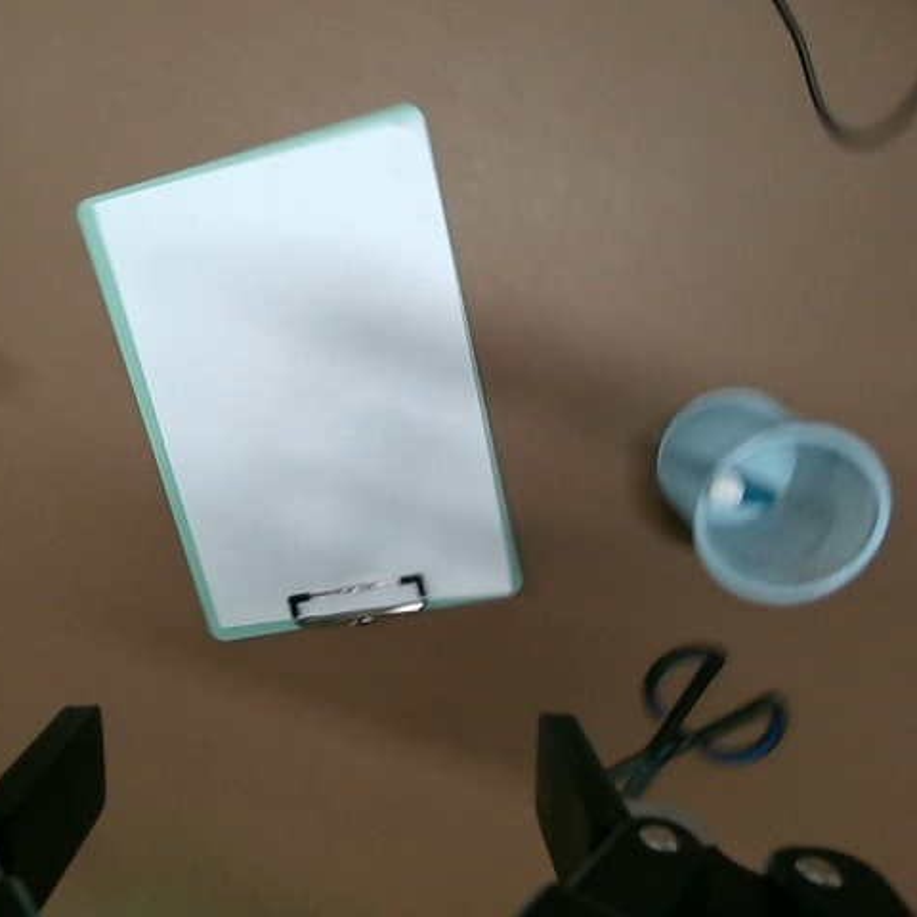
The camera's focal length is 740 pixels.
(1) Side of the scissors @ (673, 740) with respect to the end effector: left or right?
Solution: right
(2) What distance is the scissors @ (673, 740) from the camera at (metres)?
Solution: 0.503 m
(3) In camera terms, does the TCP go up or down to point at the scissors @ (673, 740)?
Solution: down
